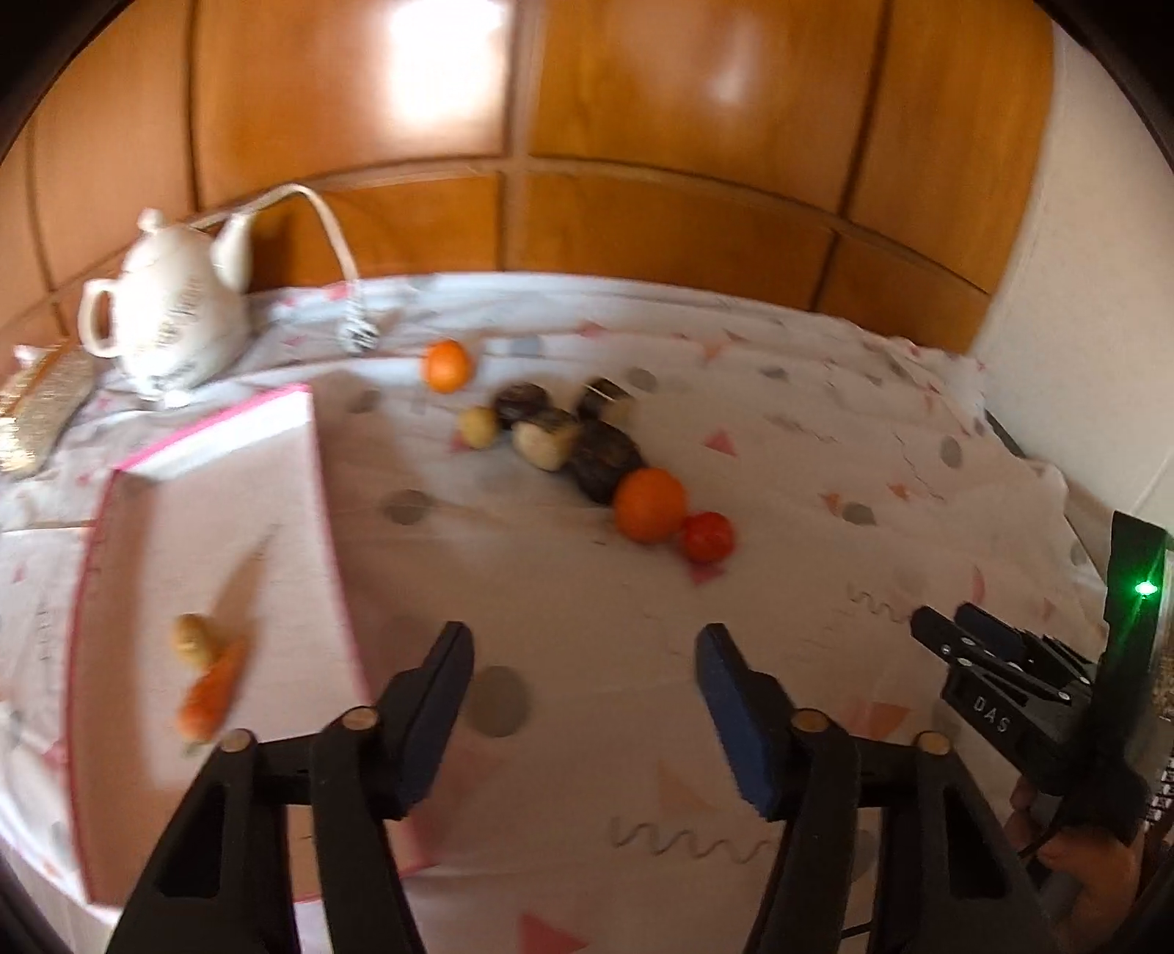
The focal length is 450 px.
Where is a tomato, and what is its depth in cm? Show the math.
Position in the image: (709, 536)
Edge pixels: (676, 539), (735, 539)
Apparent span = 735 - 676 = 59 px
Real span ≈ 3.2 cm
Depth = focal length * real span / apparent span = 450 * 3.2 / 59 = 24.4 cm
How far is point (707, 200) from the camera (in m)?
0.389
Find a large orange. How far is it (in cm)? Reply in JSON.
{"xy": [651, 505], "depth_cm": 23.1}
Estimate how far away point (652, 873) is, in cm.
13.0
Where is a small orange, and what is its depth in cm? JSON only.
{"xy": [446, 366], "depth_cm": 29.3}
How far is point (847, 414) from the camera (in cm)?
37.1
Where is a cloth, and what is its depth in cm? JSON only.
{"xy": [806, 456], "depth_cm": 32.4}
